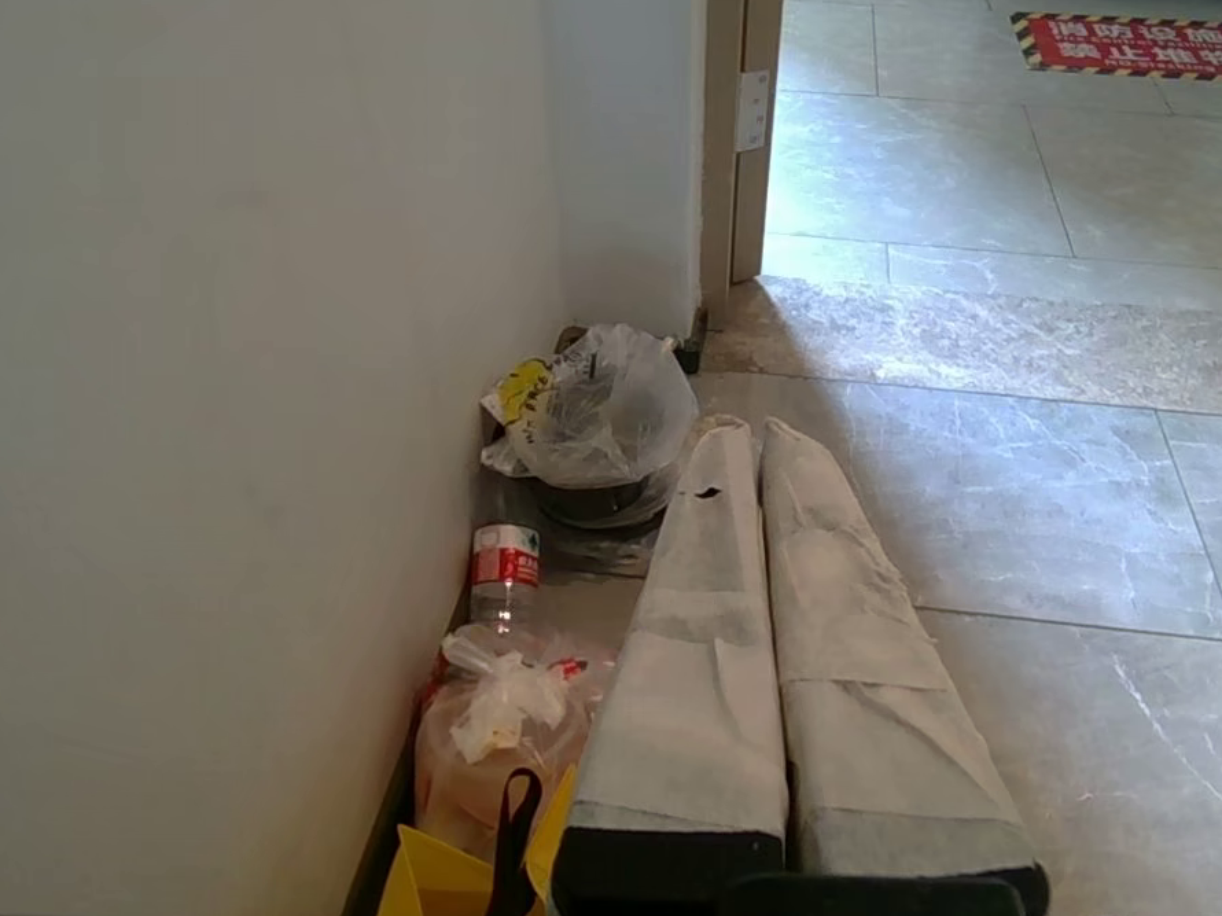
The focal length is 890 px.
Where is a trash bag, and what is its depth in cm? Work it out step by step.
Position in the image: (592, 405)
Edge pixels: (485, 407), (696, 407)
Span in the image = 696 - 485 = 211 px
Real span: about 20.6 cm
Distance from the camera = focal length * real span / span in the image = 890 * 20.6 / 211 = 86.9 cm
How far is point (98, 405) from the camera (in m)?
0.37
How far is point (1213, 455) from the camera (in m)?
1.09
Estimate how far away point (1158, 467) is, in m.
1.08
